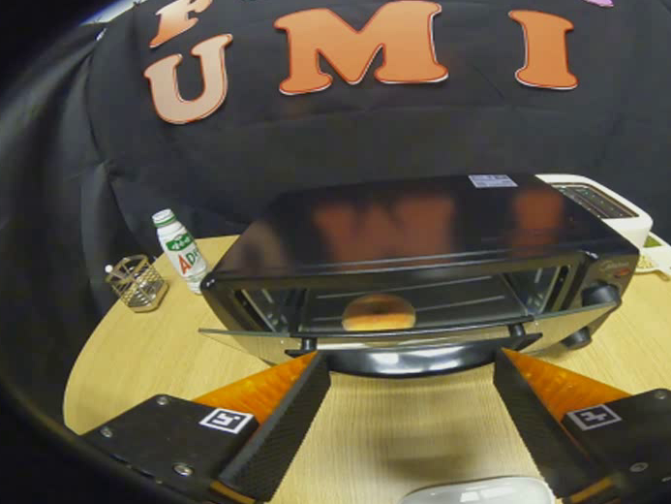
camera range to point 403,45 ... 58 centimeters
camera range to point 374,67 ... 64 centimeters
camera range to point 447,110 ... 67 centimeters
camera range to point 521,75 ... 56 centimeters
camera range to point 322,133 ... 77 centimeters
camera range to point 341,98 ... 70 centimeters
